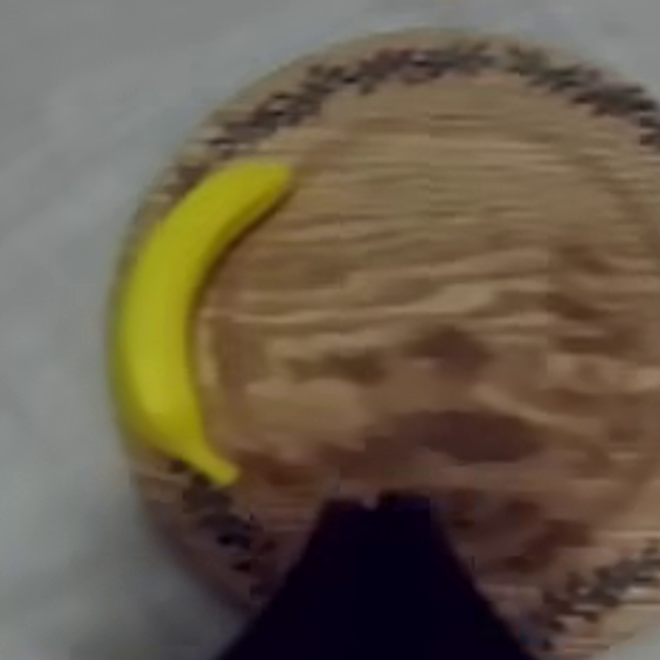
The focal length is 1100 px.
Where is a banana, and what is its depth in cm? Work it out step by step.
Location: (237, 195)
Edges: (166, 452), (217, 173)
Apparent span = √((217 − 166)² + (452 − 173)²) = 284 px
Physical span ≈ 12.4 cm
Distance from the camera = focal length × physical span ÷ apparent span = 1100 × 12.4 ÷ 284 = 48.0 cm
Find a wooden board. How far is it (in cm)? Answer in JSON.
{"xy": [492, 332], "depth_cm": 48.1}
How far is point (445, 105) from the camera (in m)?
0.519
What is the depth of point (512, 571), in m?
0.437
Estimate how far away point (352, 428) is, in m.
0.462
